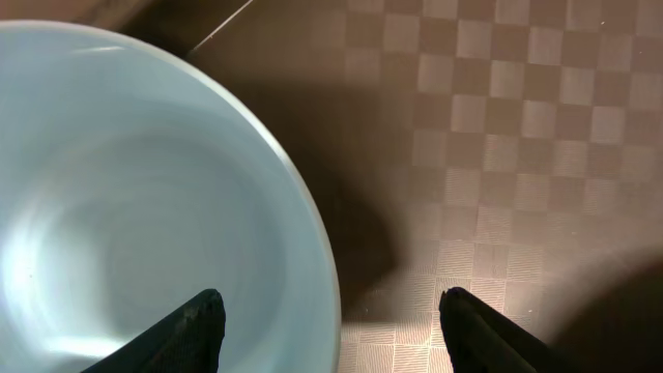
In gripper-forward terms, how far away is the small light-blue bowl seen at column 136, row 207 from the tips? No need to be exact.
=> 1 in
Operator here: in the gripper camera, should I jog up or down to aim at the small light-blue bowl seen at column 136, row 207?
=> up
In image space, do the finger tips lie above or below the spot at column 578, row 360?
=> above
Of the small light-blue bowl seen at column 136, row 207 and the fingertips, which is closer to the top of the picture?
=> the small light-blue bowl seen at column 136, row 207
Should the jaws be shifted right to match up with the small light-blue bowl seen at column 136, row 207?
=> no
